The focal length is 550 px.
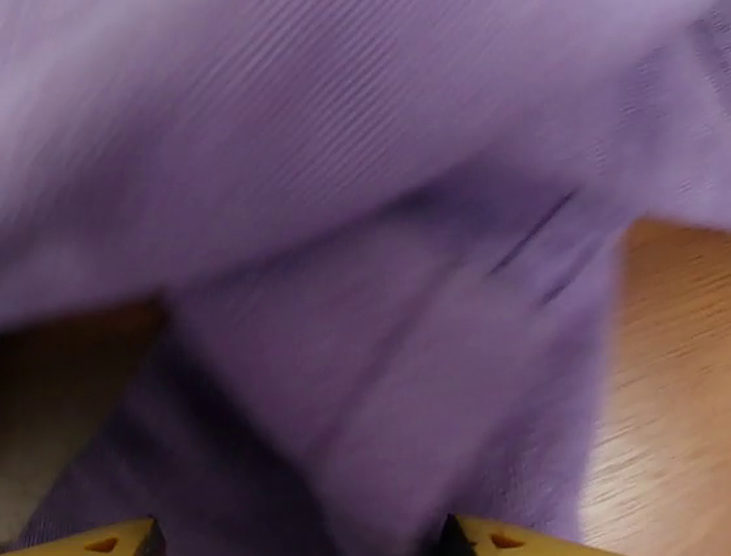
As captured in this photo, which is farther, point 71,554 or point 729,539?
point 729,539

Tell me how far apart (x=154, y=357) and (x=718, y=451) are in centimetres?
16.4

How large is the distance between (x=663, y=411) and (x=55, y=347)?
0.162 metres

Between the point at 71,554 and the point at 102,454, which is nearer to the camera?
the point at 71,554

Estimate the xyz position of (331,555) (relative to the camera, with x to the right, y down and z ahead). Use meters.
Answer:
(-0.007, 0.066, 0.119)

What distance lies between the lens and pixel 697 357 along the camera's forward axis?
0.136m

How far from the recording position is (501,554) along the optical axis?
0.077 m

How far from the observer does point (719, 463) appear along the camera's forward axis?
0.443 feet

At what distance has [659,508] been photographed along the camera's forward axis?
0.132 m

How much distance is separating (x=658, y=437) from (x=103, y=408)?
147 millimetres

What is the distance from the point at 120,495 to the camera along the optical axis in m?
0.117

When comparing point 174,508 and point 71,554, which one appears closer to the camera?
point 71,554

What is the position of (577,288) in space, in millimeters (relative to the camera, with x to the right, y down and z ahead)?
(50, 3, 124)

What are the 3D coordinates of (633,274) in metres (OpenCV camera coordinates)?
(0.073, -0.001, 0.135)

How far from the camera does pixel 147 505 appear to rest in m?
0.117

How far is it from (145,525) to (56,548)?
1.7cm

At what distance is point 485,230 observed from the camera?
0.118 metres

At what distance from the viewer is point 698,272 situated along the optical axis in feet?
0.451

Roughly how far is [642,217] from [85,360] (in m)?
0.149

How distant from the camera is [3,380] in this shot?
0.118 metres
